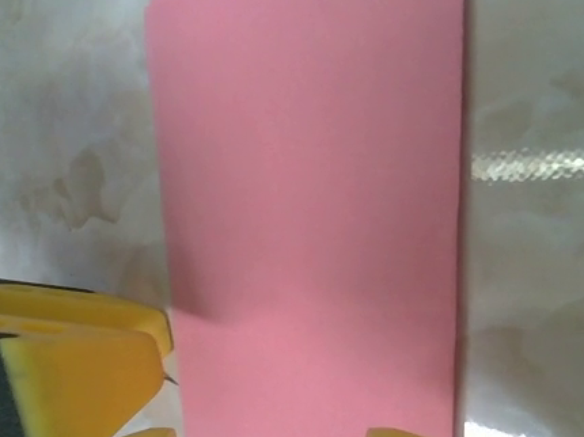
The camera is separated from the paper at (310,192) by 13cm.
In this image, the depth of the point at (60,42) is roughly 19cm.
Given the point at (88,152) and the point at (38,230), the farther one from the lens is the point at (38,230).
